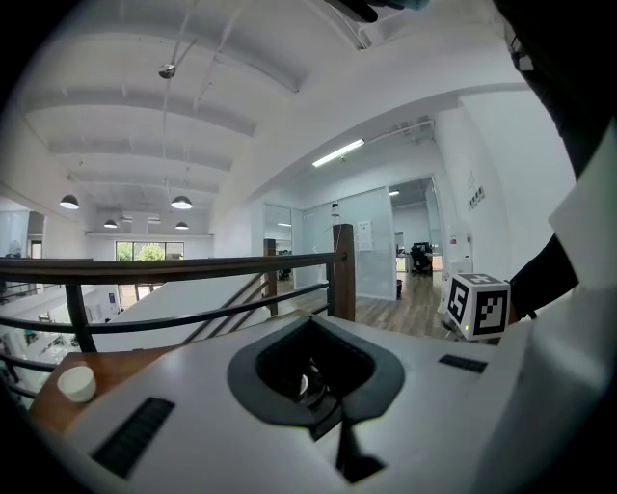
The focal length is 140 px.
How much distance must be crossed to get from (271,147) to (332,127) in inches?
47.85

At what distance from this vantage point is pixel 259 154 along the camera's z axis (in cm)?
230.6

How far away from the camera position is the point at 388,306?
2352 millimetres

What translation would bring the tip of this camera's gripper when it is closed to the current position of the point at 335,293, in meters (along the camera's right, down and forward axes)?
(0.223, 0.373, 1.161)

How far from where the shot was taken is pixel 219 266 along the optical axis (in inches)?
21.18

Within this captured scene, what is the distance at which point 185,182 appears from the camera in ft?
11.55

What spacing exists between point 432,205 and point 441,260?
1.17 metres

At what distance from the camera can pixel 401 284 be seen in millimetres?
2784

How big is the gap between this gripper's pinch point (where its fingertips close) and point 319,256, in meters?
0.90

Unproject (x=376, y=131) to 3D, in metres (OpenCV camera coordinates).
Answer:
(0.647, -1.111, 1.122)

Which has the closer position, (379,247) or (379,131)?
(379,131)

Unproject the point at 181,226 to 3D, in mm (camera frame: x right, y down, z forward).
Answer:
(-4658, -746, 4310)

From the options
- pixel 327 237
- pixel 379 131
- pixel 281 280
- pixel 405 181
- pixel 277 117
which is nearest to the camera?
pixel 379 131

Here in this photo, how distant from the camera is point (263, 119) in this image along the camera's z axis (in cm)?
230.8

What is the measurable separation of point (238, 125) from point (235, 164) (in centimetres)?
103.9

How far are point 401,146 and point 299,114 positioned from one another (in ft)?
7.25

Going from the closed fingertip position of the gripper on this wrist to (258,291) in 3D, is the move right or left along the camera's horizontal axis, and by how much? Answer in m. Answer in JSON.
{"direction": "left", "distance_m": 0.796}

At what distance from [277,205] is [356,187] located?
202.6 centimetres

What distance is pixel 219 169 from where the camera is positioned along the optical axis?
10.885ft

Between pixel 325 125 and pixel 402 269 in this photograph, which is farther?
pixel 402 269

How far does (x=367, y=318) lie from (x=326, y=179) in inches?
131.28

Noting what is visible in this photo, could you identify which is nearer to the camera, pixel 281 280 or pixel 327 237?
pixel 327 237

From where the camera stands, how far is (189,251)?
191.74 inches

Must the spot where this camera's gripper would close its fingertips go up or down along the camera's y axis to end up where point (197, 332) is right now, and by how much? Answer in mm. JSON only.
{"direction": "down", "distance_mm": 1043}

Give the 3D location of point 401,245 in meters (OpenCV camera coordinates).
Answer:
(3.579, -0.043, 5.134)

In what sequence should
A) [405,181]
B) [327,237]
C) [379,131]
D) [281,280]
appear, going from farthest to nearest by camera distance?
[281,280], [327,237], [405,181], [379,131]

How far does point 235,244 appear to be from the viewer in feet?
12.13
